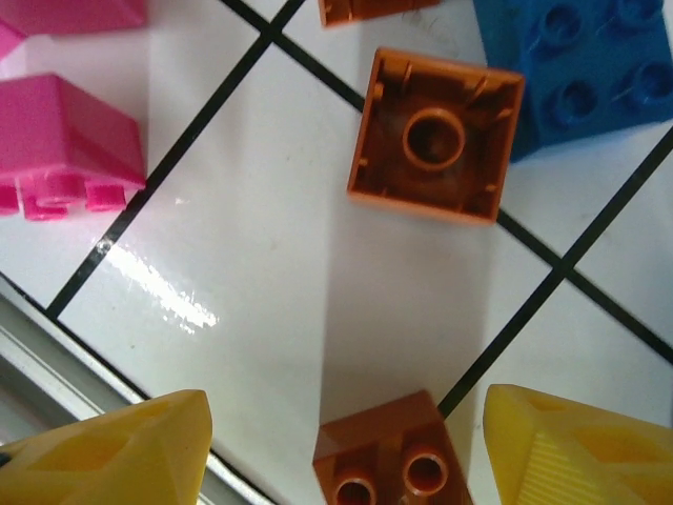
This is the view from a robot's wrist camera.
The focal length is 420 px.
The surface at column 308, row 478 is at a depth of 4.4 inches.
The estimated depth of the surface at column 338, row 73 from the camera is 4.3 inches.
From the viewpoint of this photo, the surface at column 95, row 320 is 4.5 inches away.
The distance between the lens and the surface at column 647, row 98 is 3.4 inches.
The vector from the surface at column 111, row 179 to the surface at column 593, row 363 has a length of 5.1 inches.
